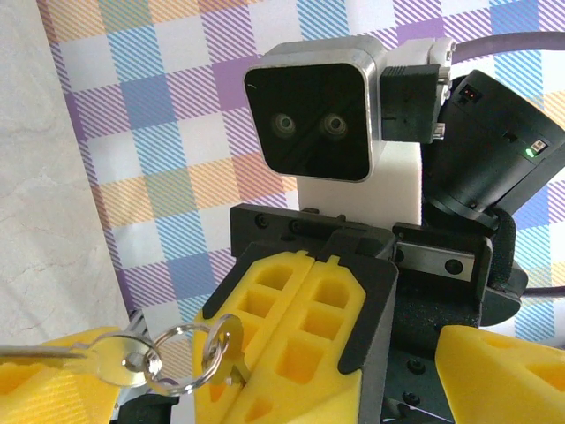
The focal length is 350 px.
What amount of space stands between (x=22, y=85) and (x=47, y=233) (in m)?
0.212

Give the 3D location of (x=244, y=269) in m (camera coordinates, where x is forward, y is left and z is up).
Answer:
(0.113, 0.011, -0.018)

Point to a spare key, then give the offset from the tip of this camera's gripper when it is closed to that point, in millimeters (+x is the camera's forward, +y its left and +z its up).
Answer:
(110, 358), offset (-14, 39, 2)

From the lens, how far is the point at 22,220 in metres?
0.429

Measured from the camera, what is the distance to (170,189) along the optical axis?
680 millimetres

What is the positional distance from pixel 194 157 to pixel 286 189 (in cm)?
18.9

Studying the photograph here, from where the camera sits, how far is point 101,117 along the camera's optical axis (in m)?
0.652

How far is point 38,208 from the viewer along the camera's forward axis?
1.522ft

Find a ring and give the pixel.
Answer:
(182, 360)

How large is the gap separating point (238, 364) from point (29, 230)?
47.0 cm

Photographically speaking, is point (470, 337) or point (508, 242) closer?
point (470, 337)

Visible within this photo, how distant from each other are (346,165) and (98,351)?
88mm

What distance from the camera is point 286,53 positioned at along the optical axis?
11.0 centimetres

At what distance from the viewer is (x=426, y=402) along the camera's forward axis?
12.6 cm

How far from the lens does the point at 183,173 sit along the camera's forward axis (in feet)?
2.217

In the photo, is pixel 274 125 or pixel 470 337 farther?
pixel 274 125

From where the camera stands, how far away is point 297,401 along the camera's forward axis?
7.7cm

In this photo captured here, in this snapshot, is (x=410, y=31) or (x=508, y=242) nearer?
(x=508, y=242)

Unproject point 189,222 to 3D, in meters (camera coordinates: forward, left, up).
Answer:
(0.692, 0.176, -0.018)
